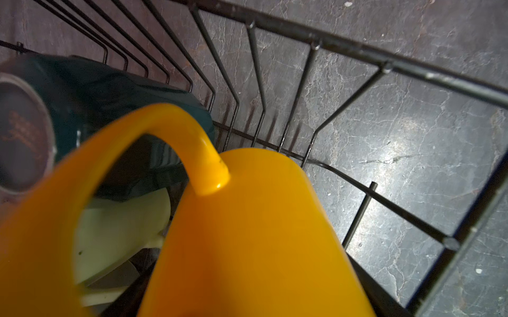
To center the dish rack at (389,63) on the tool axis, the gripper moves 2 inches right and 3 inches up.
To grasp the yellow mug, the jaws have to slide right.
